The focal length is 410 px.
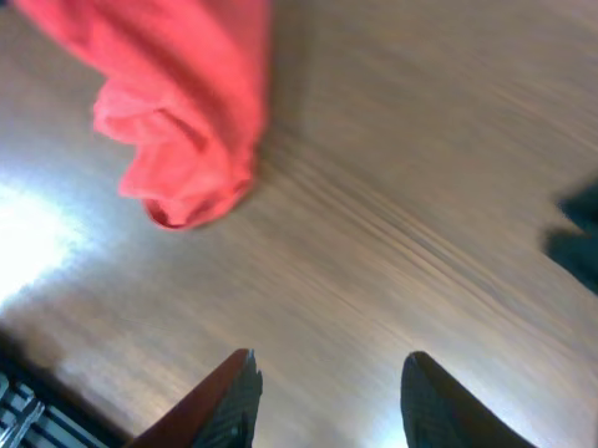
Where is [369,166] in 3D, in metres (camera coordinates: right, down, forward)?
(0.070, -0.057, 0.394)

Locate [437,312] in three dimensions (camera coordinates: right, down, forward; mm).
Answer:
(133, 85, 378)

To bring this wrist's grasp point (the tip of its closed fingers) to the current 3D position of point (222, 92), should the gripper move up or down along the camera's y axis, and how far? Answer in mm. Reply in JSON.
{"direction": "up", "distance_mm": 156}

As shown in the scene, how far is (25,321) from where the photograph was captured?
18.21 inches

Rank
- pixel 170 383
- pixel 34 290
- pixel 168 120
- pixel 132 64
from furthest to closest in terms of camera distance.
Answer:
1. pixel 34 290
2. pixel 170 383
3. pixel 168 120
4. pixel 132 64

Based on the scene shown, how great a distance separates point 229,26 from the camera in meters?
0.37

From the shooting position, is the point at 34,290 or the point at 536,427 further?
the point at 34,290

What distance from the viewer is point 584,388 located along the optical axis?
0.35m

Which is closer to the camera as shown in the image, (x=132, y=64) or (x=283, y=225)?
(x=132, y=64)

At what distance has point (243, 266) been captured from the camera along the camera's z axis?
0.42 m

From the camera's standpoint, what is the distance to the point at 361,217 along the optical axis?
0.39 m

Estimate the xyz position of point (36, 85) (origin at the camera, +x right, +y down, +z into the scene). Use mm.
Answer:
(-289, -154, 466)

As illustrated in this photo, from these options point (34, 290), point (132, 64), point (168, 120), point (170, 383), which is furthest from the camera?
point (34, 290)

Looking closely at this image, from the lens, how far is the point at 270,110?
1.360 feet

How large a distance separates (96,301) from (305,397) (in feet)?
0.80

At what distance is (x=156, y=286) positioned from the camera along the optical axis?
434mm

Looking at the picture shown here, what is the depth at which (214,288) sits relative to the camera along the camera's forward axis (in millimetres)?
421

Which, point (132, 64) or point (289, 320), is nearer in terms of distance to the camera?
point (132, 64)

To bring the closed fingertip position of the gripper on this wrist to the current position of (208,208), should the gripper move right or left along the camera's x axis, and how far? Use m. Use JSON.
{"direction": "left", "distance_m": 0.096}

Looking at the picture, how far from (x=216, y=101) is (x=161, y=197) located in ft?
0.36

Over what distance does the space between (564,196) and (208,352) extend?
0.38 m

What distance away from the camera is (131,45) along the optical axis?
349mm

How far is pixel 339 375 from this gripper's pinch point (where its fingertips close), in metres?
0.32

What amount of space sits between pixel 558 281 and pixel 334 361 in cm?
22.5

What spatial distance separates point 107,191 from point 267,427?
11.72 inches

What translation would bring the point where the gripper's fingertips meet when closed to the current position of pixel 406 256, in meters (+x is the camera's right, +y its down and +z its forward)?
(0.098, -0.003, 0.290)

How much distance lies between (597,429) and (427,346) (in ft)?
0.55
